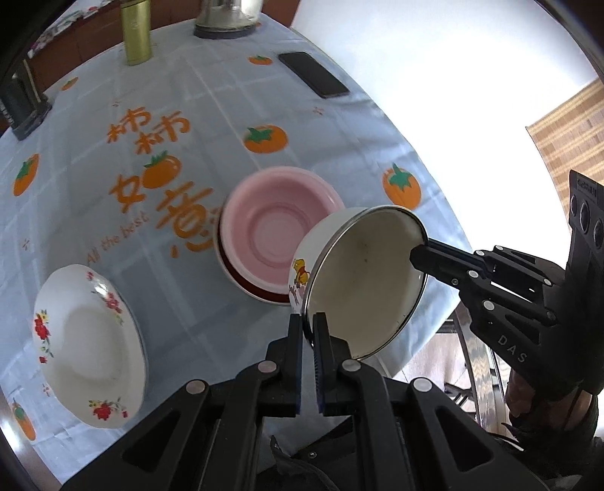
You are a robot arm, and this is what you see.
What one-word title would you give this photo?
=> Tableware
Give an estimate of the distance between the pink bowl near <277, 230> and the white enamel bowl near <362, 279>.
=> Taking depth into account, the pink bowl near <277, 230> and the white enamel bowl near <362, 279> are 118 millimetres apart.
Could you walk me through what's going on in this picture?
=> Black robotic grippers are working over a table, and a white bowl is held tilted beside a pink bowl. A white dish with red flowers sits to the left, and a phone, a green-gold cylinder and a shiny metal item are toward the far side. The table is covered with a pale cloth printed with orange fruit and lettering.
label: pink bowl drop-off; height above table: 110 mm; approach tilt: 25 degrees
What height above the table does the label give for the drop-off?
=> The label gives a height of 110 mm above the table.
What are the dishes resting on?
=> A pale blue-grey printed tablecloth
